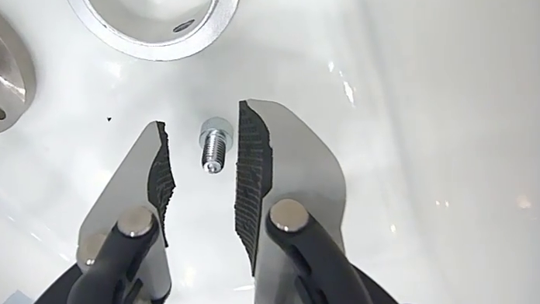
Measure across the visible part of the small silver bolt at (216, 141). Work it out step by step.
Actual span ≈ 2.1 cm
Endpoints: (216, 117), (216, 173)
Span in pixels = 173 - 117 = 56 px
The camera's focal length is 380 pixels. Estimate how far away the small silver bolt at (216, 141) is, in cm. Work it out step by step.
Distance = focal length · actual span / span in pixels = 380 · 2.1 / 56 = 14.2 cm
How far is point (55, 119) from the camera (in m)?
0.148
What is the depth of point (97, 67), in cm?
13.2
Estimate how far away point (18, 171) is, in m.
0.169
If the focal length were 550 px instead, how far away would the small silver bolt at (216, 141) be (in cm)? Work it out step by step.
Distance = focal length · actual span / span in pixels = 550 · 2.1 / 56 = 20.6 cm
